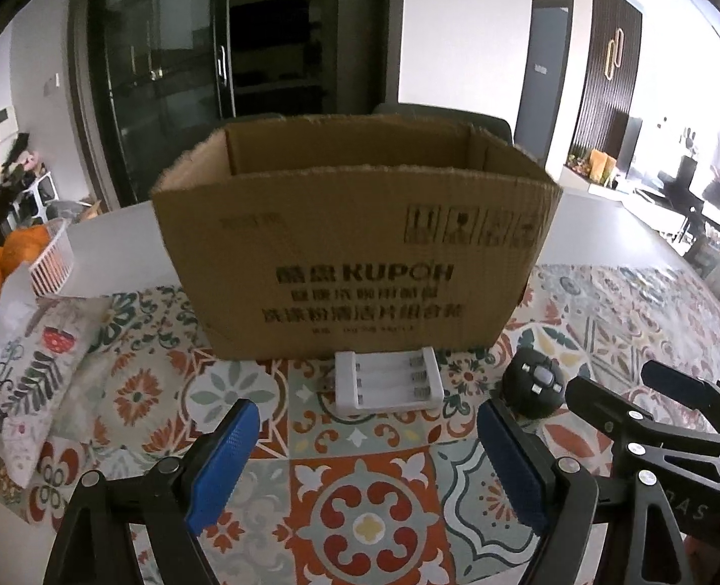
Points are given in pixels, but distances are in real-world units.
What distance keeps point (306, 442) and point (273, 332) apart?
0.079m

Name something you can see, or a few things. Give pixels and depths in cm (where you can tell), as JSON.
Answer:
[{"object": "open cardboard box", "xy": [357, 259], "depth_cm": 17.1}, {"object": "white battery charger", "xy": [388, 384], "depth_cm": 21.4}, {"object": "patterned cloth bag", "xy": [39, 375]}]

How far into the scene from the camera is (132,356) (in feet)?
0.764

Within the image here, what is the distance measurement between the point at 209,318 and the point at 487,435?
7.23 inches

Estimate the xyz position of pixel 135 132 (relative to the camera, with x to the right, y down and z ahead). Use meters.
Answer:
(-1.136, -0.841, 1.112)

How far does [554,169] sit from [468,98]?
1732mm

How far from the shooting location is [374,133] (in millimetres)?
251

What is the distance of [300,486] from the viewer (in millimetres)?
164

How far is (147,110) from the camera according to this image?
1.055 meters

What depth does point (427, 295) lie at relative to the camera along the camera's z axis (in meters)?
0.193

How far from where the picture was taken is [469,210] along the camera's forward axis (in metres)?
0.152

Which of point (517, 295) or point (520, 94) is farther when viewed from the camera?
point (520, 94)

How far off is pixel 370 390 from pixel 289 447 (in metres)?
0.069

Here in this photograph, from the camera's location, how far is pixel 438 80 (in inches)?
42.84

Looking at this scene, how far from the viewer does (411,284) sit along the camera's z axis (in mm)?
186

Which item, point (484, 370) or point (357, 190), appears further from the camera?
point (484, 370)

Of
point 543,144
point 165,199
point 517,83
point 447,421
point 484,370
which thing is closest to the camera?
point 165,199

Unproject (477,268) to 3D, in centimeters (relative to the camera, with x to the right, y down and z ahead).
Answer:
(7.1, -1.6, 17.9)
